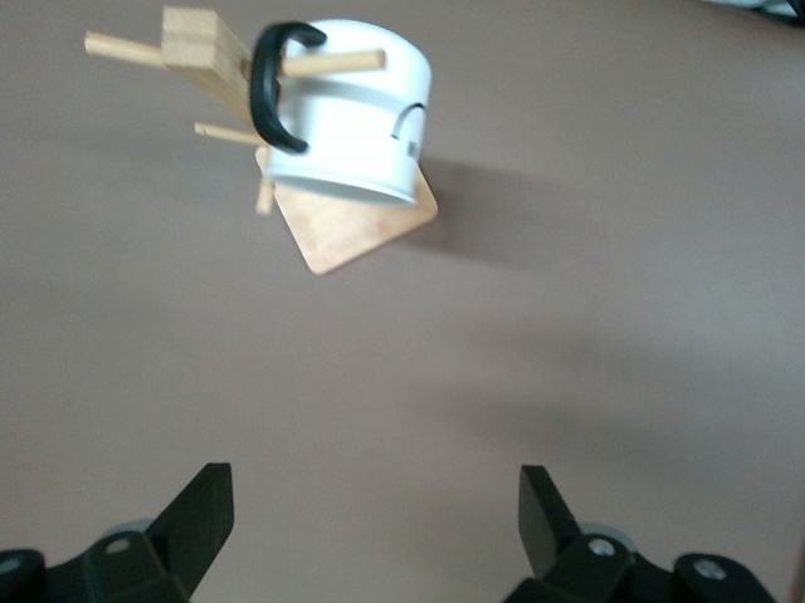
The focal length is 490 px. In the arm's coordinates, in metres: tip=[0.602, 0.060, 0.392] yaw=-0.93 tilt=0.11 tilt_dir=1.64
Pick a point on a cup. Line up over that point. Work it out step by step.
Cup: pixel (345, 132)
Spot straight below the gripper: (430, 350)
Gap right in the image: about -0.029 m
Gap up in the image: about 0.152 m
Image right, in the arm's axes = (cos(yaw), sin(yaw)) = (cos(-0.93), sin(-0.93)) = (0.598, -0.802)
Image up, in the arm's axes = (-sin(yaw), cos(yaw)) = (0.802, 0.598)
Move = gap right * image right + gap up * image up = -0.029 * (0.598, -0.802) + 0.152 * (0.802, 0.598) = (0.105, 0.114) m
Goal = tip + move = (0.602, 0.060) + (0.105, 0.114) = (0.707, 0.174) m
Length of the move = sqrt(0.105^2 + 0.114^2) = 0.155 m
Already lined up (within 0.02 m)? 0.155 >= 0.02, so no
